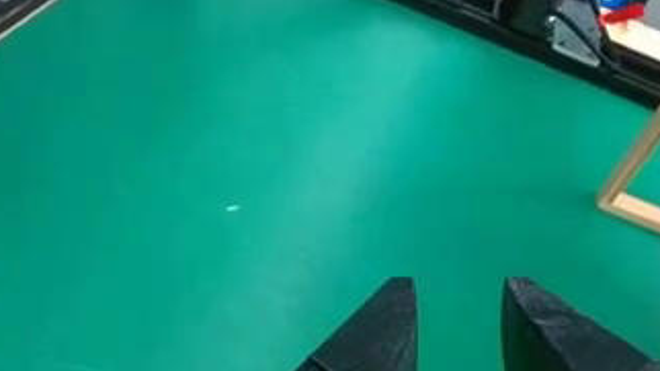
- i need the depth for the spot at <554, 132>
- 22.8 inches
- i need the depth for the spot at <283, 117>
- 20.2 inches
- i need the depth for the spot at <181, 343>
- 14.5 inches
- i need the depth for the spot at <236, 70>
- 21.2 inches
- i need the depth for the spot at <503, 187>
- 20.2 inches
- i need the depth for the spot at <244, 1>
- 23.9 inches
